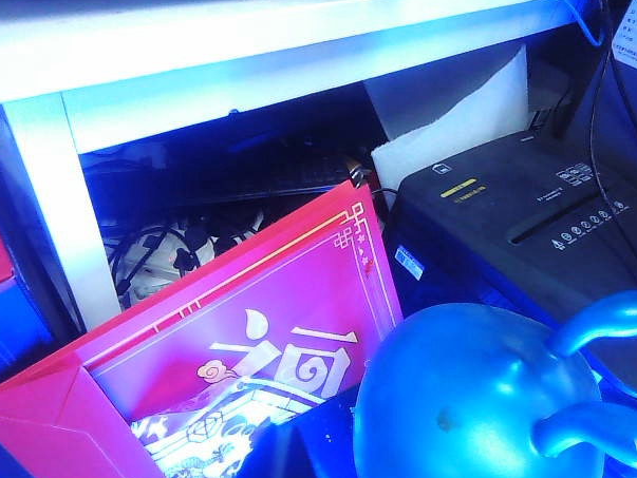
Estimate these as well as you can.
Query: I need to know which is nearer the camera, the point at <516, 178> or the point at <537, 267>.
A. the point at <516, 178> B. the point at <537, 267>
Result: B.
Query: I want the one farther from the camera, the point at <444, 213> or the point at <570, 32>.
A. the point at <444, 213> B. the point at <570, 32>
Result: B.
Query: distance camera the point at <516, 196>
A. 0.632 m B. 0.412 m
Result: A.
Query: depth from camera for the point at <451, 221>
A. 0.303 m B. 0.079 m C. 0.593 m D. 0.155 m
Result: C.
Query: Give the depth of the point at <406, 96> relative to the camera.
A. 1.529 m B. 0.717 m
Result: B.
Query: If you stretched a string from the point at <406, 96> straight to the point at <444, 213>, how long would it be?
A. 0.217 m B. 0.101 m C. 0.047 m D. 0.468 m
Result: A.
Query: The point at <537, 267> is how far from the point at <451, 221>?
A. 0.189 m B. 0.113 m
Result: B.
